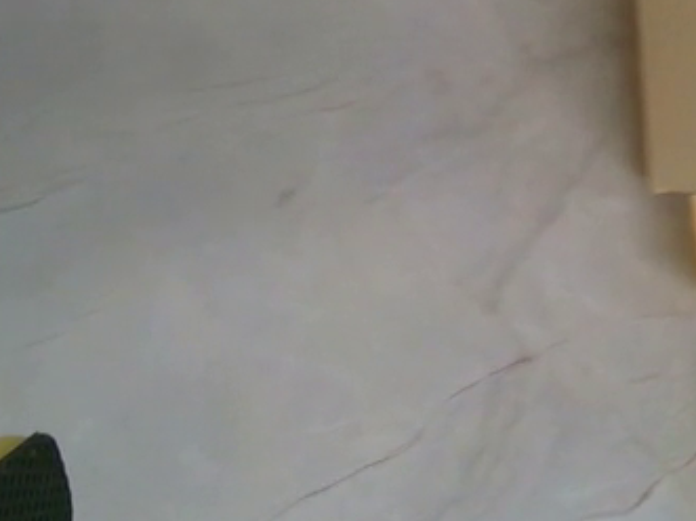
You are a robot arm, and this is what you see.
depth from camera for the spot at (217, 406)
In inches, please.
It's 7.2 inches away.
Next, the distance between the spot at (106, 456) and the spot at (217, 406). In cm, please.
Roughly 2.4 centimetres in a straight line.
